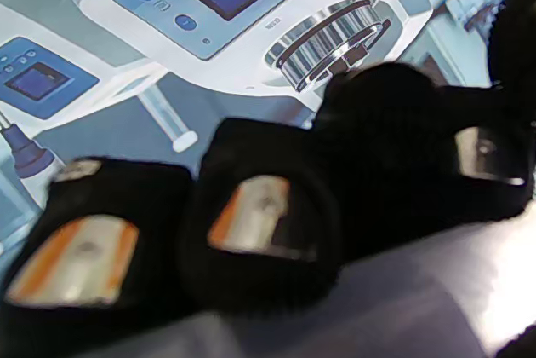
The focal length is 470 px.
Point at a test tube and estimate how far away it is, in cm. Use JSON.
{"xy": [183, 137], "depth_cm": 65.8}
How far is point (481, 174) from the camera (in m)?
0.081
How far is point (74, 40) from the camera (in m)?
0.602
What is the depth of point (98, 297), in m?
0.063
